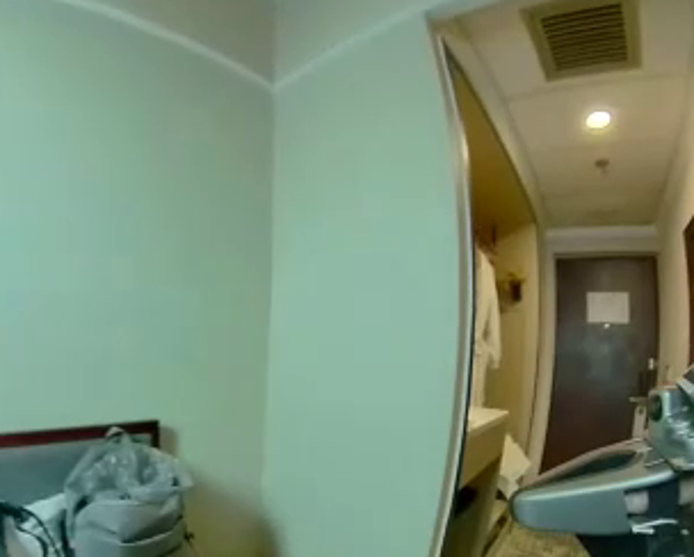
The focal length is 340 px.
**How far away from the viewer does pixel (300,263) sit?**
I'd estimate 1189 millimetres.

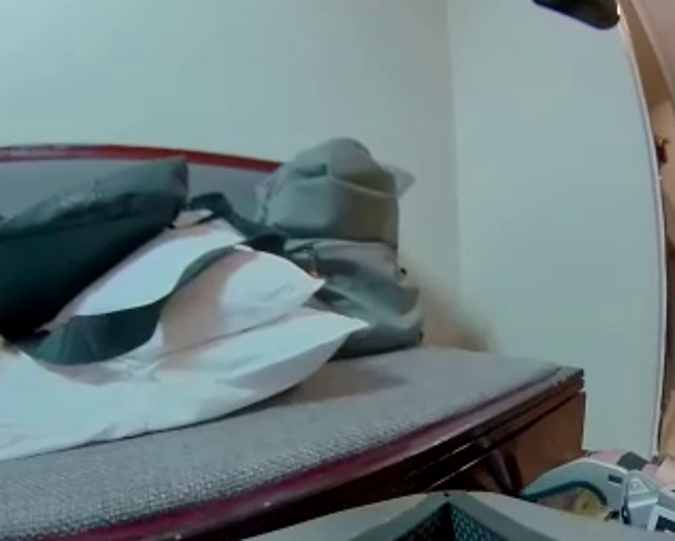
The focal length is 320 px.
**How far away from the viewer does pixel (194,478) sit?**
I'd estimate 166 millimetres.

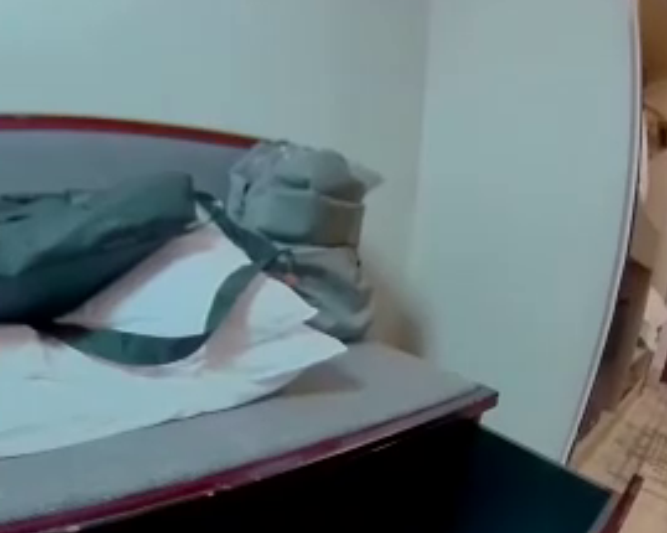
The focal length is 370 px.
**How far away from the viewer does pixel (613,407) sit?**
I'd estimate 1380 millimetres.

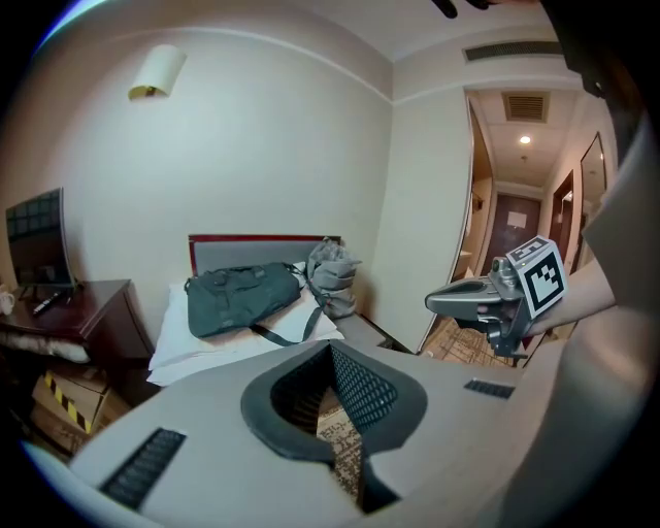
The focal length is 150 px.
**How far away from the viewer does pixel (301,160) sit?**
I'd estimate 791 millimetres.

